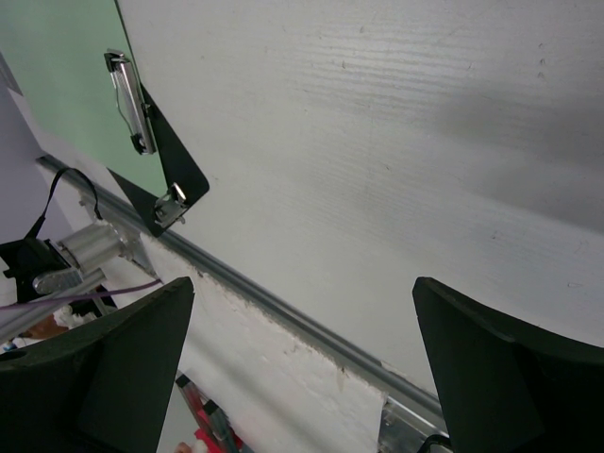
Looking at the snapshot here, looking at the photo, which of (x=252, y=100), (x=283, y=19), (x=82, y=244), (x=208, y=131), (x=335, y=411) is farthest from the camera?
(x=82, y=244)

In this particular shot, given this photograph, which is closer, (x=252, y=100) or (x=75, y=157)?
(x=252, y=100)

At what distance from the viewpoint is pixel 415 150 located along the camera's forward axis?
18.5 cm

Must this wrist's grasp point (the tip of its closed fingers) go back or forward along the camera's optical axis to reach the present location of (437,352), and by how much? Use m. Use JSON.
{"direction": "back", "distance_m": 0.025}

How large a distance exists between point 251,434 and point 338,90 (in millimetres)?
798

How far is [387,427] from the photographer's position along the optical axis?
0.32m

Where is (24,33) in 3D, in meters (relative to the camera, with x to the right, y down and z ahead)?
(-0.317, -0.220, 0.413)

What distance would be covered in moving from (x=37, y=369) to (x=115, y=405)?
0.103ft

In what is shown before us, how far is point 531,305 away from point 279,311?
0.25 metres

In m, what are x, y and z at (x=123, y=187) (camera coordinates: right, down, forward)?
(-0.243, -0.055, 0.489)

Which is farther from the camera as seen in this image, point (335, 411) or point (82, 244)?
point (82, 244)

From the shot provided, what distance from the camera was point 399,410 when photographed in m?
0.31

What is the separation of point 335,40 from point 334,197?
9.4 cm

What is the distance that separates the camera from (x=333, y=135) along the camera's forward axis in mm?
214

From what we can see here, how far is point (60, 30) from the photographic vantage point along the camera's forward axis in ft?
1.17

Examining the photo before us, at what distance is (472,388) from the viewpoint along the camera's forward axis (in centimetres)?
9.8

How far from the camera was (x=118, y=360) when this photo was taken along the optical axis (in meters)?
0.09

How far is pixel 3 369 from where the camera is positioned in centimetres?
6.1

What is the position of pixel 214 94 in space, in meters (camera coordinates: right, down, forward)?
(-0.066, -0.097, 0.266)

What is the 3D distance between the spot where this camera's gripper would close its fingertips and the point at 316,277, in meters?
0.16

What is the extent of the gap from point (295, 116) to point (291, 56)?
0.04 m

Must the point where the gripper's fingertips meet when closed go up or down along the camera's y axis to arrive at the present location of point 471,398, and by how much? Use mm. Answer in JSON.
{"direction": "down", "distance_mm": 22}

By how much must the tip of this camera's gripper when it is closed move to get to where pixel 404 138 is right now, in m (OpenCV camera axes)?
(0.051, -0.069, 0.037)

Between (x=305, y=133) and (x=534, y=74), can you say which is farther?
(x=305, y=133)

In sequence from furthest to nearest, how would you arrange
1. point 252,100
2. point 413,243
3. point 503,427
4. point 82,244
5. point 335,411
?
point 82,244, point 335,411, point 252,100, point 413,243, point 503,427

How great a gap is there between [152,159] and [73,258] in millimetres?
274

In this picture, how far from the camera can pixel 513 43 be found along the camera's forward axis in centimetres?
13.5
